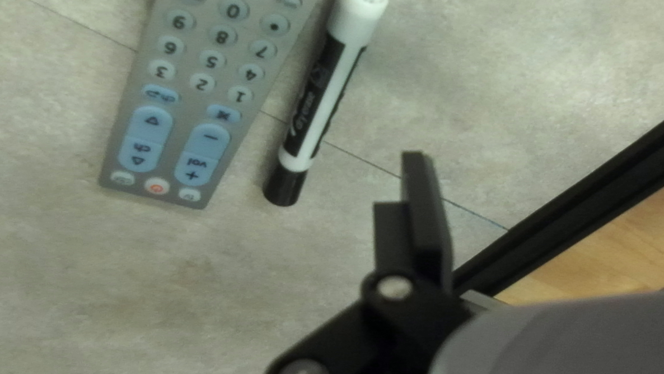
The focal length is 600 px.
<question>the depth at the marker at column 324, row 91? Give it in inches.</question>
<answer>Looks like 9.5in.</answer>
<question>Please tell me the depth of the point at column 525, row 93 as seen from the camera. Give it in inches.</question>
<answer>10.6in.</answer>
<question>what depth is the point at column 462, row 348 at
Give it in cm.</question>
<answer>7.7cm or so.</answer>
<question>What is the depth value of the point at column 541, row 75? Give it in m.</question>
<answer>0.260m from the camera.</answer>
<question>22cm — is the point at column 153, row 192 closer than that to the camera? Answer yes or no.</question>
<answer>no</answer>
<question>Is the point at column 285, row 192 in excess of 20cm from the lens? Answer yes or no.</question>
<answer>yes</answer>
